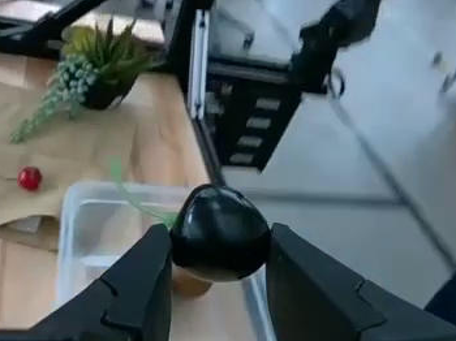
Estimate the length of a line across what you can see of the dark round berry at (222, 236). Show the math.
Actual size ~ 2.3 cm
Endpoints: (203, 278), (242, 195)
Size in pixels = sqrt((242 - 203)**2 + (278 - 195)**2) = 92 px
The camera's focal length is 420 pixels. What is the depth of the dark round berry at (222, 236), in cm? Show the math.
Depth = focal length * actual size / size in pixels = 420 * 2.3 / 92 = 10.5 cm
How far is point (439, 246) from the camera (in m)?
1.938
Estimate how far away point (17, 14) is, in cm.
67.6
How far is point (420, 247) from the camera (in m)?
1.900
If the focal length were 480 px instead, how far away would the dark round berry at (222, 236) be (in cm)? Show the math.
Depth = focal length * actual size / size in pixels = 480 * 2.3 / 92 = 12.0 cm
